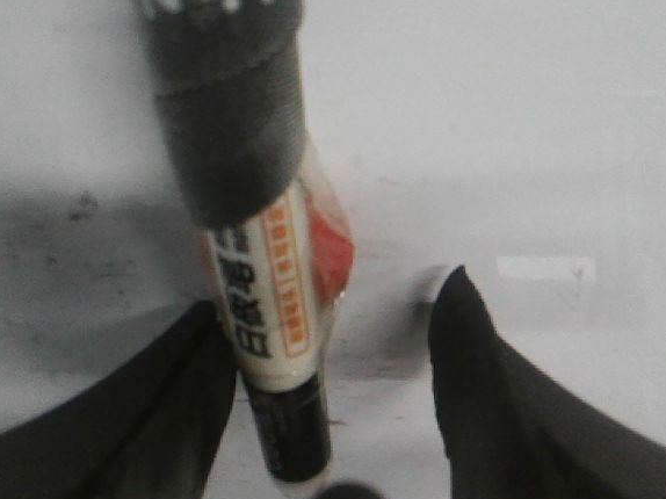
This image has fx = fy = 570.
- Tell me if the point at column 255, row 212 is farther away than the point at column 477, row 259. Return a boolean.
= false
- Estimate depth: the point at column 75, row 289. I need it in centimetres. Just the number.
= 12.5
- Work out which of the point at column 376, row 352 and the point at column 120, row 196 is closer to the camera.
= point at column 120, row 196
- i need the depth for the point at column 222, row 288
I need it in centimetres. Just the number.
= 9.2
- Tell me how far it is between the point at column 376, row 352 and the point at column 75, row 289. I need it in centimetres. Just the number.
= 6.9
